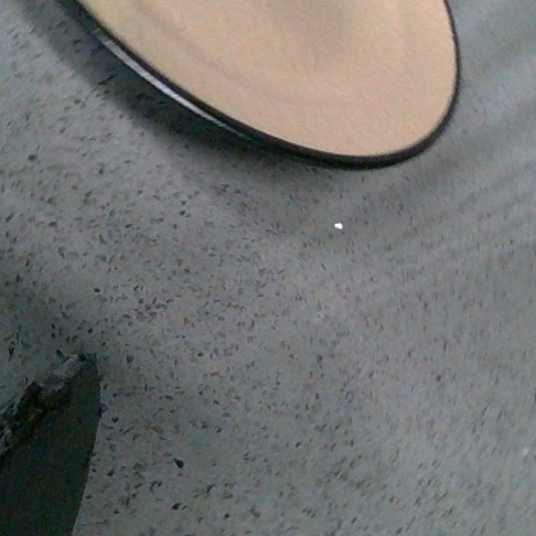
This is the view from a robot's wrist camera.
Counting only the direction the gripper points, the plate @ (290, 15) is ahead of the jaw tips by 20 cm.
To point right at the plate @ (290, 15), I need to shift 1 cm left and 2 cm up.
